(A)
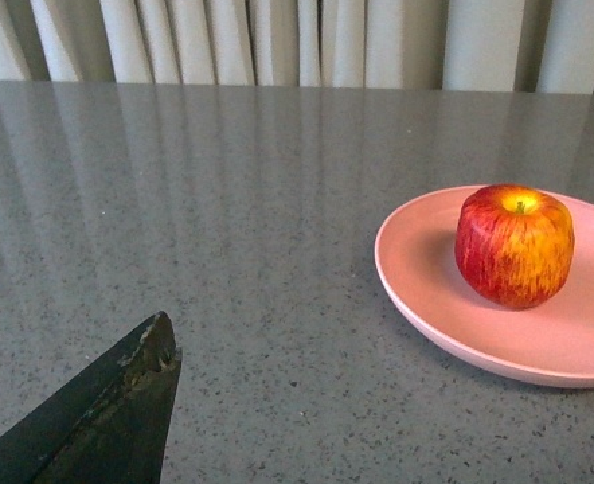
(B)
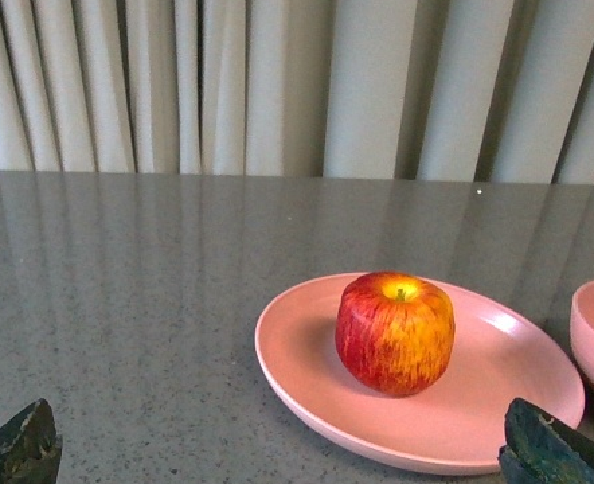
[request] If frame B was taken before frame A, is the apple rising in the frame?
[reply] Yes
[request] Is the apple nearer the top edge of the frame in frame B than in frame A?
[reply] No
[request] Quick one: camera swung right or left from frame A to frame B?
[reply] Right
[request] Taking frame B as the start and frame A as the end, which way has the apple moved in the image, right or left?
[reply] Right
